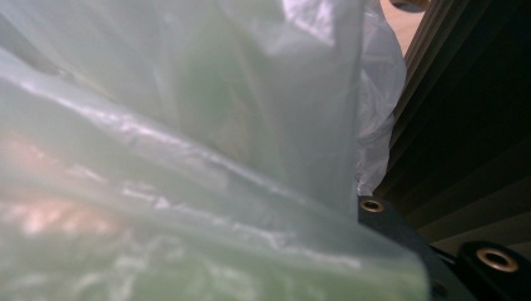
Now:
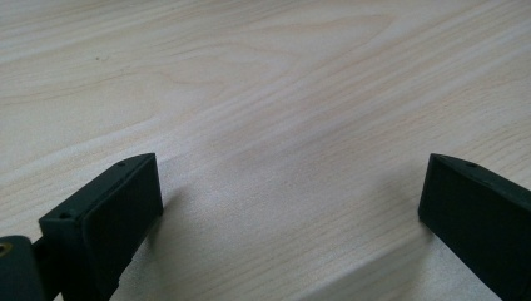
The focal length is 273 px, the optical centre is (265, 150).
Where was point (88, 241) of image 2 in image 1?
on the gripper
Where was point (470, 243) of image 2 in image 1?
on the gripper
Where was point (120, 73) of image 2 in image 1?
out of view
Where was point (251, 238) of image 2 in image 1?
out of view
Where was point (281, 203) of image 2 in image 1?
out of view
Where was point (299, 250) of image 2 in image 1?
out of view
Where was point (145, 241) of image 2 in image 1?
out of view
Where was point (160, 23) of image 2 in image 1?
out of view
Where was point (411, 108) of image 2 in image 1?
out of view
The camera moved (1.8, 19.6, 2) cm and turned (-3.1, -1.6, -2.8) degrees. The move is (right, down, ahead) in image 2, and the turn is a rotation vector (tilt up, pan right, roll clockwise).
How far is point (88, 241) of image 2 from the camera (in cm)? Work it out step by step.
Match in image 1: it moves with the camera, so can't triangulate
Estimated depth ~ 5.6 cm
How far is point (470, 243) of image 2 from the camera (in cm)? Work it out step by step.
Match in image 1: it moves with the camera, so can't triangulate
Estimated depth ~ 7.0 cm
